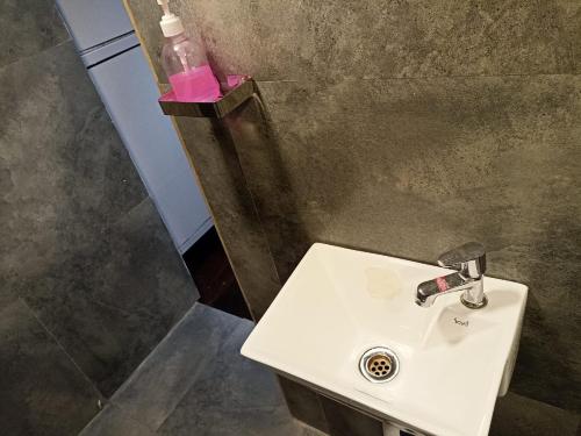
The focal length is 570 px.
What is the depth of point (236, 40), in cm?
85.1
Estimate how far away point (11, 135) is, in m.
1.266
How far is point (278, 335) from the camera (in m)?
0.899
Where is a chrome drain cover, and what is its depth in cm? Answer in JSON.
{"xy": [379, 364], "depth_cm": 91.2}
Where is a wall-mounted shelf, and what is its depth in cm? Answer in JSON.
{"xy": [210, 107], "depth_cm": 82.4}
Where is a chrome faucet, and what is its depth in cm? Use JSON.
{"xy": [458, 279], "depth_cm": 79.9}
